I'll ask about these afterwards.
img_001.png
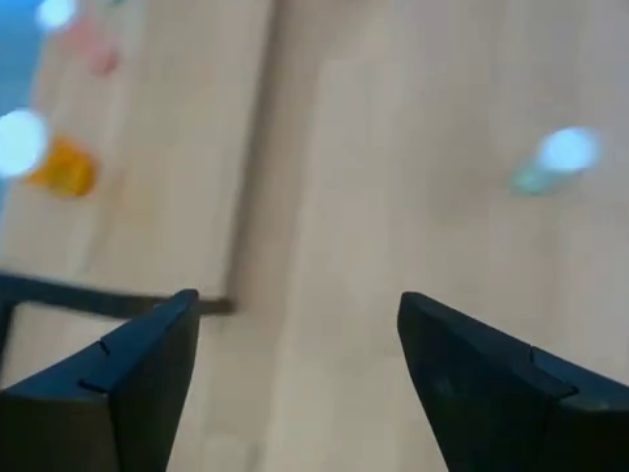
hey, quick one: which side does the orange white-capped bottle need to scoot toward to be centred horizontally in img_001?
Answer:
right
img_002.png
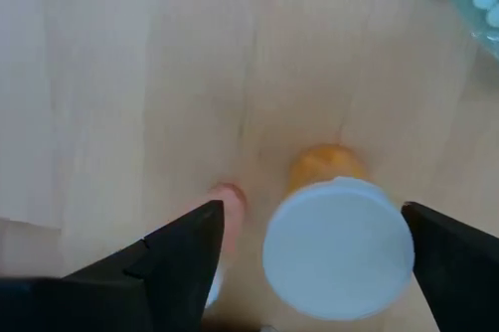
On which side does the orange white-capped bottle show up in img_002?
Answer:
right
